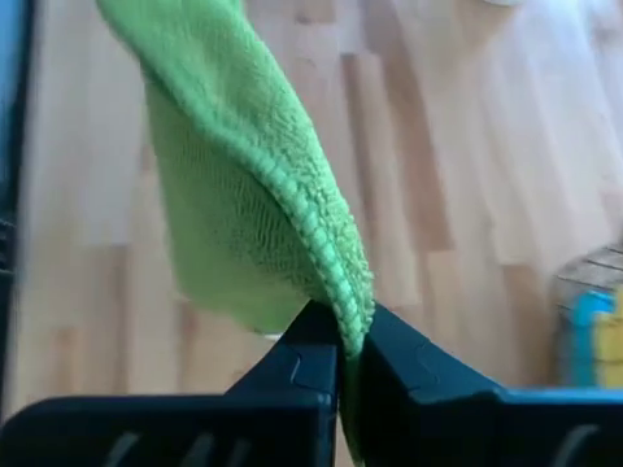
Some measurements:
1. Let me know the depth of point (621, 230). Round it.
44 centimeters
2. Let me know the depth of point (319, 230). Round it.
9 centimeters
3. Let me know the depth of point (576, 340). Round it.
40 centimeters
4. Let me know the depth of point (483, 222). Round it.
42 centimeters
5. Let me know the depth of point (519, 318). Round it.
40 centimeters
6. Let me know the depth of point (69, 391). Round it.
34 centimeters
